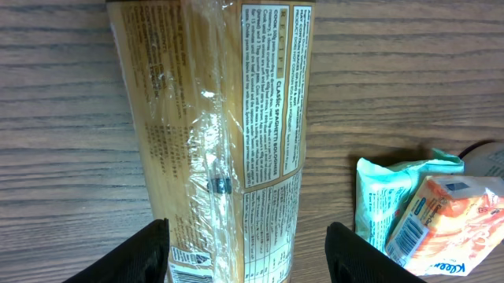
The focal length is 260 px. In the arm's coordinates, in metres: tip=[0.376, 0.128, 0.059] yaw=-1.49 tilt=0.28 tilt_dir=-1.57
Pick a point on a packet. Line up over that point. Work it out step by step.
Packet: at (387, 185)
Spot straight below the gripper: (234, 194)
Error right in the image ≈ 0.102 m
Error up in the image ≈ -0.023 m (measured parallel to the ground, though from here the point appears above the landing spot)
Image right, in the arm's axes = (cos(yaw), sin(yaw)) = (cos(-1.49), sin(-1.49)) = (0.081, -0.997)
Image up, in the arm's axes = (-sin(yaw), cos(yaw)) = (0.997, 0.081)
Move = error right × image right + error up × image up = 0.102 × (0.081, -0.997) + (-0.023) × (0.997, 0.081) = (-0.015, -0.104) m
Target = tip + move = (0.376, 0.128) + (-0.015, -0.104) = (0.361, 0.024) m
Distance to move = √((-0.015)² + (-0.104)²) = 0.105 m
Already lined up (within 0.02 m)? 0.105 ≥ 0.02, so no
